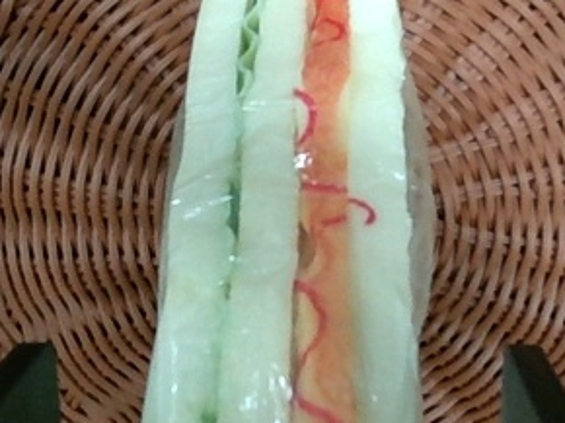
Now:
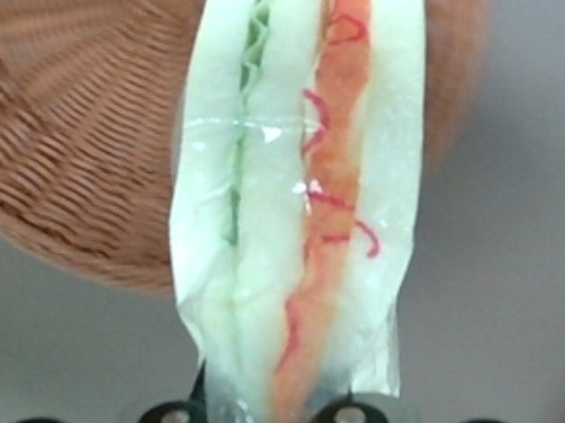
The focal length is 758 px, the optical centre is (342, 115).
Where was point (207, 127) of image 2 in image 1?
moved
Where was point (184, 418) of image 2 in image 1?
on the gripper
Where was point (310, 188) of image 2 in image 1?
moved
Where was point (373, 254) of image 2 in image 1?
moved
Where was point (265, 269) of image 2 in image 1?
moved
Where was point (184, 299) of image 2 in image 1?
moved
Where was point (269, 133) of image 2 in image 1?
moved
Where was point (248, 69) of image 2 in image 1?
moved
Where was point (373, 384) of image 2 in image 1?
moved
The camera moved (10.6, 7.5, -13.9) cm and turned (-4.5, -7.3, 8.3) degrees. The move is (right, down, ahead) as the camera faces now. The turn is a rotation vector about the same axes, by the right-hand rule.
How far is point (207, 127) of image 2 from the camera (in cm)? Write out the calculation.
Match in image 1: it moved, so can't triangulate
Depth ≈ 15.0 cm
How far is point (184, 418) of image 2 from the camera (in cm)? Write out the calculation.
Match in image 1: it moves with the camera, so can't triangulate
Depth ≈ 11.6 cm
